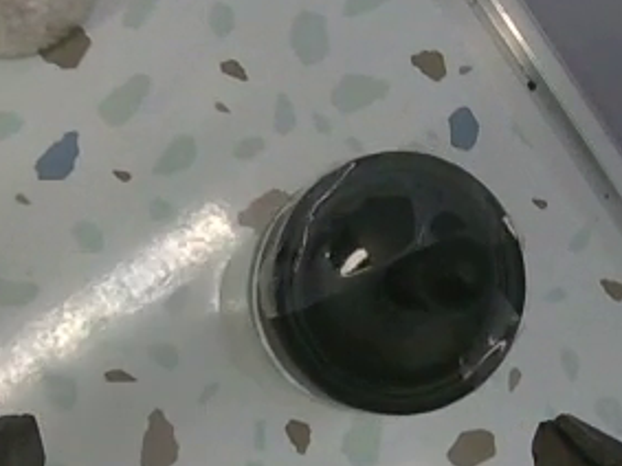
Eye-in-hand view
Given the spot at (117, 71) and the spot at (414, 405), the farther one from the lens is the spot at (117, 71).
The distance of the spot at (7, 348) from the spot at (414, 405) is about 0.153 m.
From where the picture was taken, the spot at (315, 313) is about 0.194 m away.
